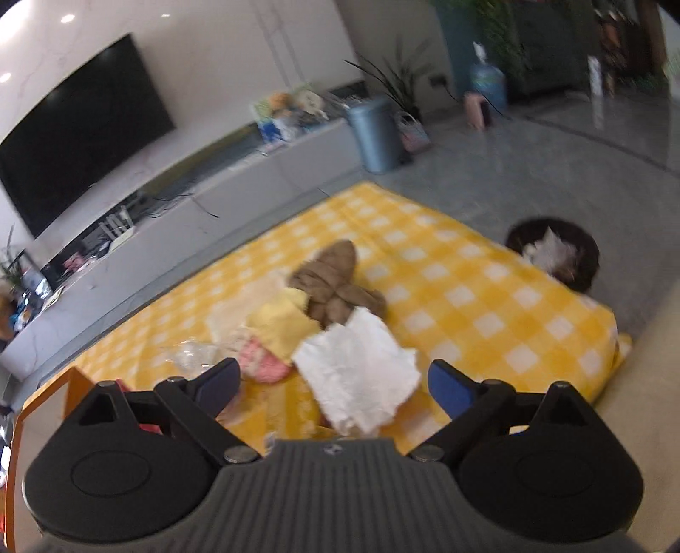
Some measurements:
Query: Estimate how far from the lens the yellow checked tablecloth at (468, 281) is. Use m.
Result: 0.377
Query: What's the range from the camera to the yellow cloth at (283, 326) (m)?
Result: 0.359
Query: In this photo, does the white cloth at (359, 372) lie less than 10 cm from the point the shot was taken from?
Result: no
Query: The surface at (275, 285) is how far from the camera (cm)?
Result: 48.8
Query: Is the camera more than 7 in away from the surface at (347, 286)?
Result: yes
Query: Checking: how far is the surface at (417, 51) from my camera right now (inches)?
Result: 68.7
